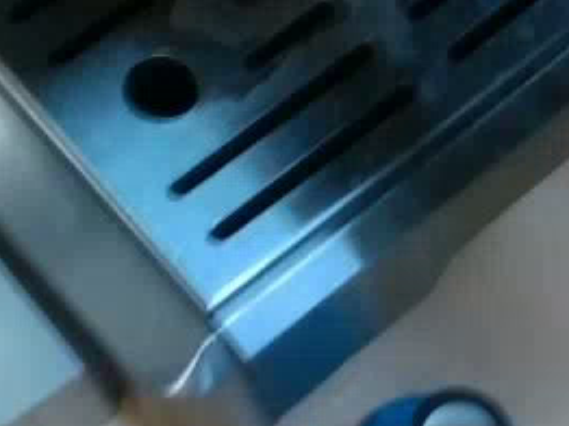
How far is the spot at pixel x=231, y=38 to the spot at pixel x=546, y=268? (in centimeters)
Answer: 11.3 cm
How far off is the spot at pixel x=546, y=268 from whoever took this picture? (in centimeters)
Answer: 37.6 cm
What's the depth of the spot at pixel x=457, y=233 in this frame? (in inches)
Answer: 13.6 in
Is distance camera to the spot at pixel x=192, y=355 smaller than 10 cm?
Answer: no
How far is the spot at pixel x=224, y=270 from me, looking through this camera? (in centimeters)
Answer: 31.9 cm
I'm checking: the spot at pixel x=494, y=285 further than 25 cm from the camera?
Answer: yes
